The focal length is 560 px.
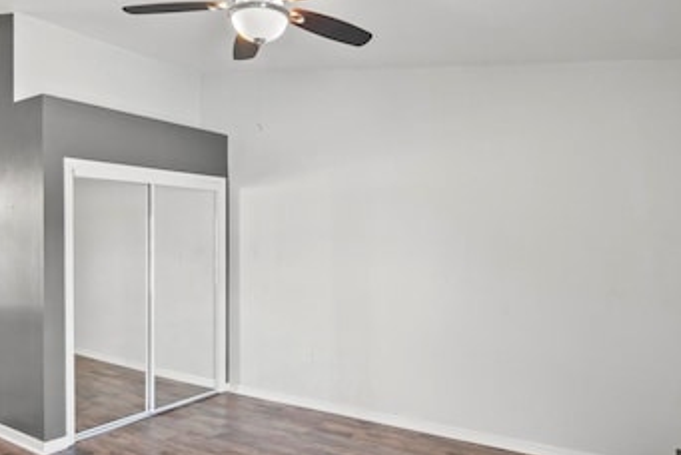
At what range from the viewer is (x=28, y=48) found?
3899 millimetres

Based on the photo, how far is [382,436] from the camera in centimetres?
403

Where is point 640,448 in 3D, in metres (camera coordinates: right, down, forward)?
(1.85, 1.37, 3.40)

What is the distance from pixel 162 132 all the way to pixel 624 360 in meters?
3.72

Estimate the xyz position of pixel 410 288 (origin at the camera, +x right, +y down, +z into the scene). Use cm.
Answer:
(53, 47, 419)

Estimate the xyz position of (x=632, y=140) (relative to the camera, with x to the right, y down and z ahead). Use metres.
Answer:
(1.81, -0.53, 3.48)

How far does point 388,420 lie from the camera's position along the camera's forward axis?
167 inches

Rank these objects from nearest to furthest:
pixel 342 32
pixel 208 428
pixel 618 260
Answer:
pixel 342 32, pixel 618 260, pixel 208 428

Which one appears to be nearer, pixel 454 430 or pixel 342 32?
pixel 342 32

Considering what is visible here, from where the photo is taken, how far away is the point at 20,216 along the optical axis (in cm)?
382

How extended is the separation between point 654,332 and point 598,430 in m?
0.72

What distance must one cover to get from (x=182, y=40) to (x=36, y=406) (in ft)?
8.96

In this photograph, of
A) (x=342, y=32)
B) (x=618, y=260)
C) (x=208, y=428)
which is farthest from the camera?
(x=208, y=428)

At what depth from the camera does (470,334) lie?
3.95m

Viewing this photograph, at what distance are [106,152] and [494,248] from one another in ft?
9.38

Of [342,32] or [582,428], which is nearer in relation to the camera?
[342,32]

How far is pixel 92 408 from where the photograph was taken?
4.14 metres

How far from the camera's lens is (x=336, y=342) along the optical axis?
177 inches

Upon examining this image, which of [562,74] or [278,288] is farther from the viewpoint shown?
[278,288]

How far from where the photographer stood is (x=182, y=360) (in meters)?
4.74

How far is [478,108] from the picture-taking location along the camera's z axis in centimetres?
394

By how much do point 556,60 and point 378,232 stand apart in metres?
1.71

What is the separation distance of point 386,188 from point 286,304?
1.34 meters
